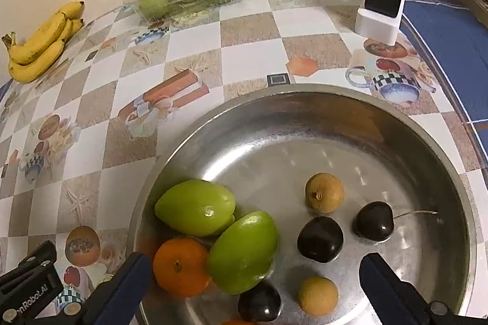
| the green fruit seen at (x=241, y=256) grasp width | 3.5 cm |
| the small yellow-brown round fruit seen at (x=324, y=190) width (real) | 2.6 cm |
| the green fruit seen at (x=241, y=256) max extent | 5.2 cm |
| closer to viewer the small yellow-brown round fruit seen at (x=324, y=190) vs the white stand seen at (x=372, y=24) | the small yellow-brown round fruit |
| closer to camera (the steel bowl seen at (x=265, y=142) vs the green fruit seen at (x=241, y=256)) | the green fruit |
